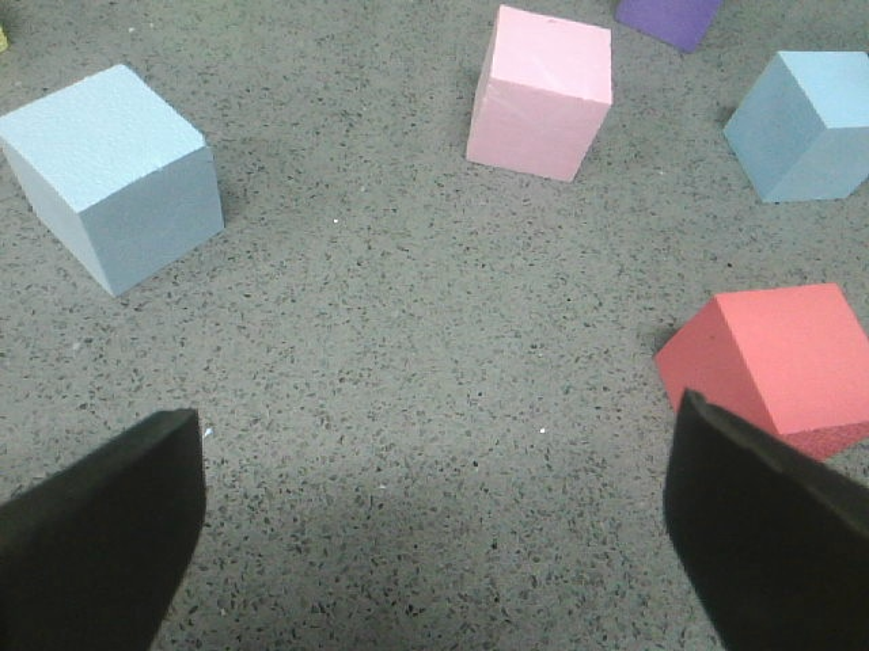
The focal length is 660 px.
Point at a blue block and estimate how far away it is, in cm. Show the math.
Pixel: (797, 132)
Edges: (796, 52), (796, 200)
Apparent size = 200 − 52 = 148 px
Physical size ≈ 8.4 cm
Distance = focal length × physical size / apparent size = 660 × 8.4 / 148 = 37.5 cm
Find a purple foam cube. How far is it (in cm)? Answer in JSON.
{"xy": [680, 23], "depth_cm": 45.1}
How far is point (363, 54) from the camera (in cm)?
41.0
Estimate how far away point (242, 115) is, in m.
0.368
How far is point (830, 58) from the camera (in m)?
0.379
